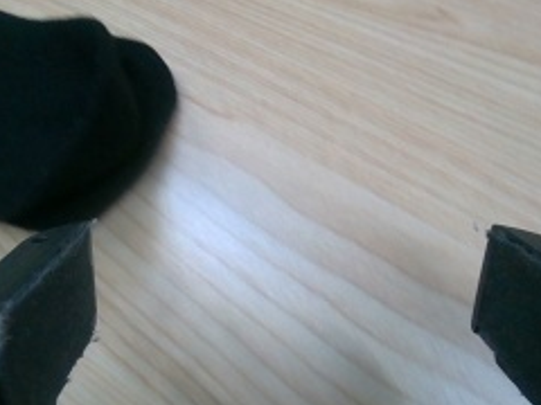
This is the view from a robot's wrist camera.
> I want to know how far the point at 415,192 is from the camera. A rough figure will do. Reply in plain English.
It's roughly 0.16 m from the lens.
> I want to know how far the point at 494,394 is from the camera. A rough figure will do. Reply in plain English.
It's roughly 0.12 m from the lens.
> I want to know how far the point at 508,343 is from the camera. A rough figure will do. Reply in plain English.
It's roughly 0.09 m from the lens.
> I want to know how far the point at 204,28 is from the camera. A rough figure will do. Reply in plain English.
It's roughly 0.20 m from the lens.
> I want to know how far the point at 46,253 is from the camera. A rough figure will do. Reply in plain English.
It's roughly 0.08 m from the lens.
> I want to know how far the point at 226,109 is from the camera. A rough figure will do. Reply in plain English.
It's roughly 0.17 m from the lens.
